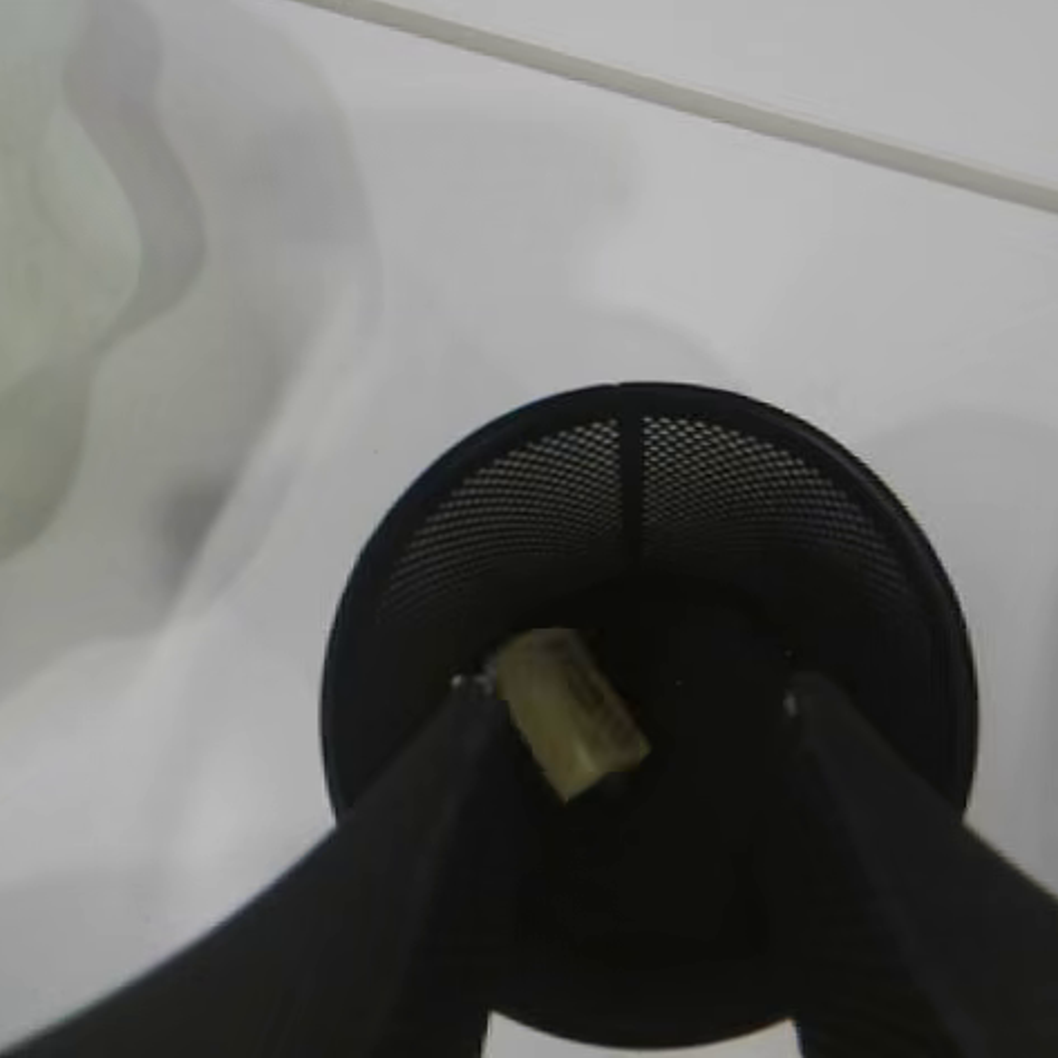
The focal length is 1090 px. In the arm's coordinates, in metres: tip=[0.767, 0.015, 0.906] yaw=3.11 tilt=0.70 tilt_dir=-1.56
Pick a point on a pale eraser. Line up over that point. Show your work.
Pale eraser: at (571, 707)
Where the gripper would land: (642, 742)
Gap right in the picture ≈ -0.014 m
Gap up in the picture ≈ 0.007 m
Picture right, in the arm's axes = (cos(yaw), sin(yaw)) = (cos(3.11), sin(3.11)) = (-1.000, 0.032)
Picture up, in the arm's axes = (-sin(yaw), cos(yaw)) = (-0.032, -1.000)
Move = gap right * picture right + gap up * picture up = -0.014 * (-1.000, 0.032) + 0.007 * (-0.032, -1.000) = (0.014, -0.007) m
New position = tip + move = (0.767, 0.015) + (0.014, -0.007) = (0.781, 0.008) m
Distance to move = sqrt(0.014^2 + (-0.007)^2) = 0.016 m
Already lined up (within 0.02 m)? 0.016 < 0.02, so yes
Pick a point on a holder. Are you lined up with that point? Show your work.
Holder: at (640, 419)
Where the gripper would land: (642, 742)
Gap right in the picture ≈ 0.001 m
Gap up in the picture ≈ 0.043 m
Picture right, in the arm's axes = (cos(yaw), sin(yaw)) = (cos(3.11), sin(3.11)) = (-1.000, 0.032)
Picture up, in the arm's axes = (-sin(yaw), cos(yaw)) = (-0.032, -1.000)
Move = gap right * picture right + gap up * picture up = 0.001 * (-1.000, 0.032) + 0.043 * (-0.032, -1.000) = (-0.002, -0.043) m
New position = tip + move = (0.767, 0.015) + (-0.002, -0.043) = (0.765, -0.028) m
Distance to move = sqrt((-0.002)^2 + (-0.043)^2) = 0.043 m
Lined up (within 0.02 m)? 0.043 >= 0.02, so no
